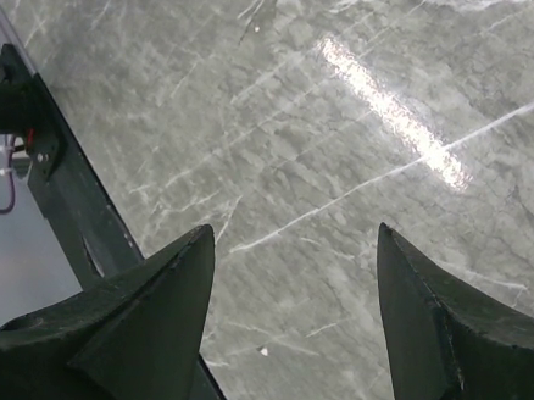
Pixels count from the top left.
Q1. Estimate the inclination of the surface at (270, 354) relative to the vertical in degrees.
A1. ~90 degrees

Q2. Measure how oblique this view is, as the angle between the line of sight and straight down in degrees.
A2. ~44 degrees

